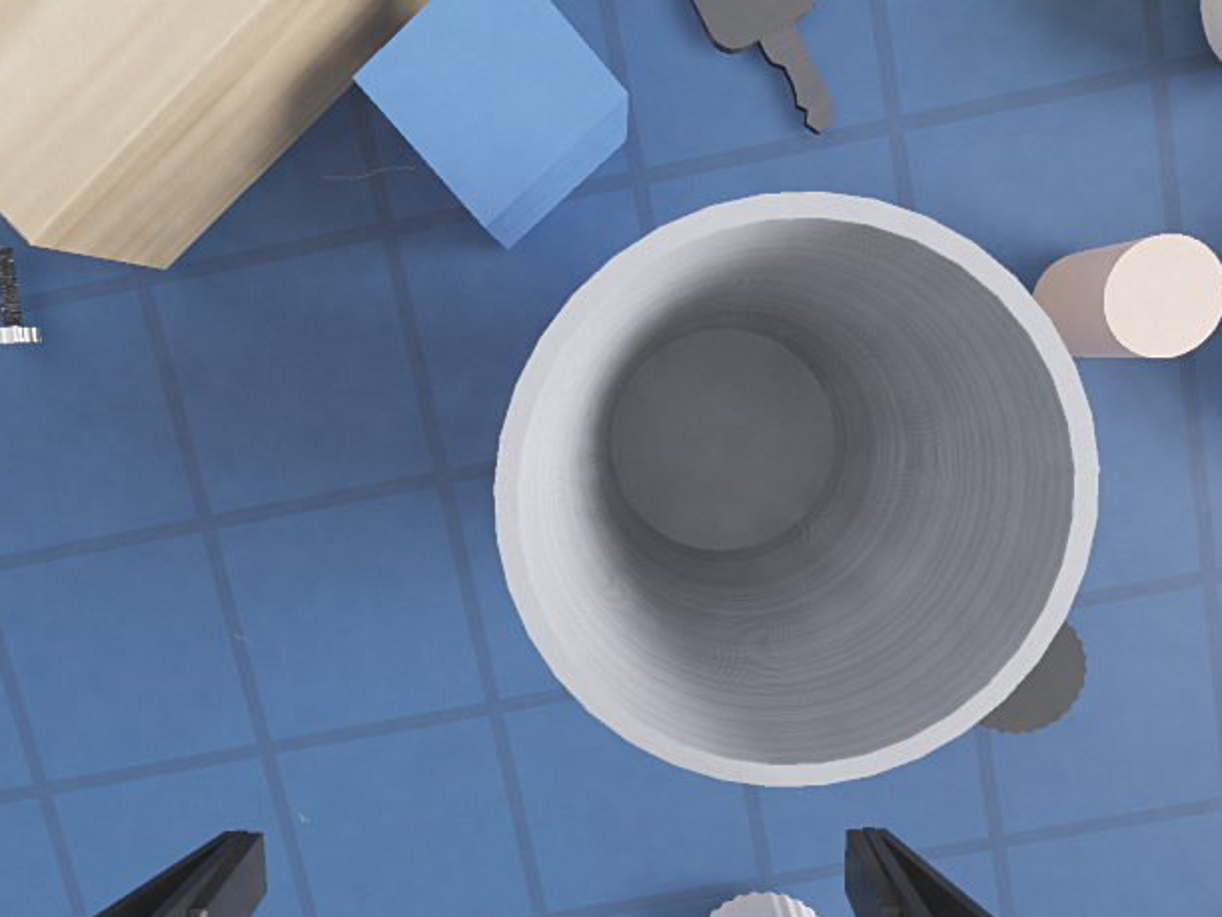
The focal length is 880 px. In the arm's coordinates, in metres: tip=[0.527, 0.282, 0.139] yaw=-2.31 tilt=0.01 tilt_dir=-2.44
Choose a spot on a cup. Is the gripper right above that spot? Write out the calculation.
Cup: at (795, 488)
Spot straight below the gripper: (579, 654)
Error right in the image ≈ 0.048 m
Error up in the image ≈ 0.038 m
Image right, in the arm's axes = (cos(yaw), sin(yaw)) = (cos(-2.31), sin(-2.31)) = (-0.674, -0.739)
Image up, in the arm's axes = (-sin(yaw), cos(yaw)) = (0.739, -0.674)
Move = error right · image right + error up · image up = 0.048 · (-0.674, -0.739) + 0.038 · (0.739, -0.674) = (-0.004, -0.061) m
New position = tip + move = (0.527, 0.282) + (-0.004, -0.061) = (0.523, 0.221) m
Length of the move = √((-0.004)² + (-0.061)²) = 0.061 m
Lined up (within 0.02 m)? 0.061 ≥ 0.02, so no
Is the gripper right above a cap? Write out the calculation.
Cap: at (1135, 298)
Spot straight below the gripper: (579, 654)
Error right in the image ≈ 0.104 m
Error up in the image ≈ 0.076 m
Image right, in the arm's axes = (cos(yaw), sin(yaw)) = (cos(-2.31), sin(-2.31)) = (-0.674, -0.739)
Image up, in the arm's axes = (-sin(yaw), cos(yaw)) = (0.739, -0.674)
Move = error right · image right + error up · image up = 0.104 · (-0.674, -0.739) + 0.076 · (0.739, -0.674) = (-0.014, -0.128) m
New position = tip + move = (0.527, 0.282) + (-0.014, -0.128) = (0.513, 0.154) m
Length of the move = √((-0.014)² + (-0.128)²) = 0.129 m
Lined up (within 0.02 m)? 0.129 ≥ 0.02, so no
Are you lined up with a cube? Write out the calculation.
Cube: at (500, 104)
Spot straight below the gripper: (579, 654)
Error right in the image ≈ -0.010 m
Error up in the image ≈ 0.110 m
Image right, in the arm's axes = (cos(yaw), sin(yaw)) = (cos(-2.31), sin(-2.31)) = (-0.674, -0.739)
Image up, in the arm's axes = (-sin(yaw), cos(yaw)) = (0.739, -0.674)
Move = error right · image right + error up · image up = -0.010 · (-0.674, -0.739) + 0.110 · (0.739, -0.674) = (0.088, -0.067) m
New position = tip + move = (0.527, 0.282) + (0.088, -0.067) = (0.615, 0.215) m
Length of the move = √(0.088² + (-0.067)²) = 0.111 m
Lined up (within 0.02 m)? 0.111 ≥ 0.02, so no
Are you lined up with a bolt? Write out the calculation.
Bolt: at (8, 304)
Spot straight below the gripper: (579, 654)
Error right in the image ≈ -0.118 m
Error up in the image ≈ 0.079 m
Image right, in the arm's axes = (cos(yaw), sin(yaw)) = (cos(-2.31), sin(-2.31)) = (-0.674, -0.739)
Image up, in the arm's axes = (-sin(yaw), cos(yaw)) = (0.739, -0.674)
Move = error right · image right + error up · image up = -0.118 · (-0.674, -0.739) + 0.079 · (0.739, -0.674) = (0.138, 0.034) m
New position = tip + move = (0.527, 0.282) + (0.138, 0.034) = (0.665, 0.316) m
Length of the move = √(0.138² + 0.034²) = 0.142 m
Lined up (within 0.02 m)? 0.142 ≥ 0.02, so no
